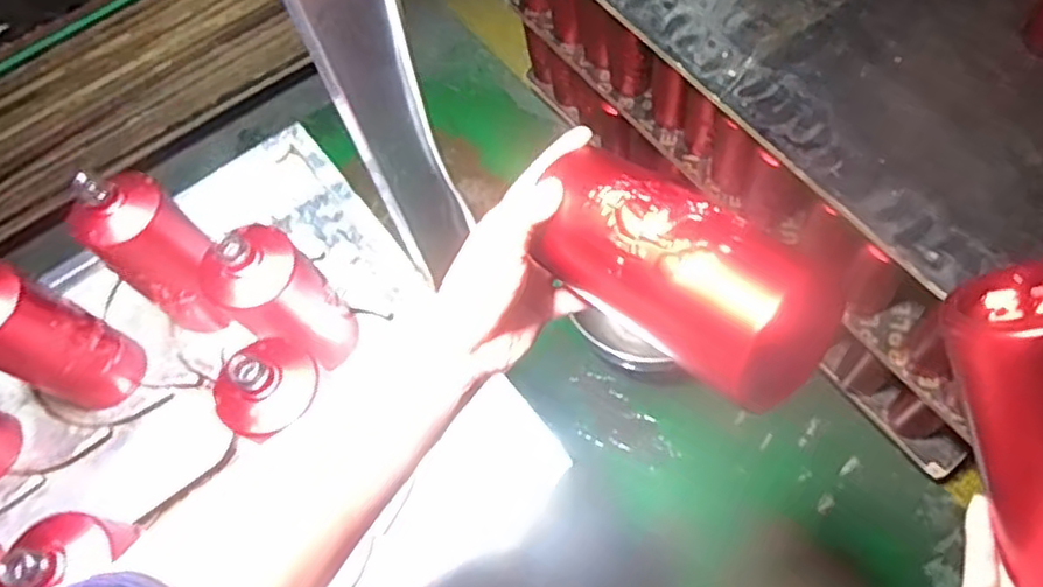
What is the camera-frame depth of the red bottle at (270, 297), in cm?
71.5
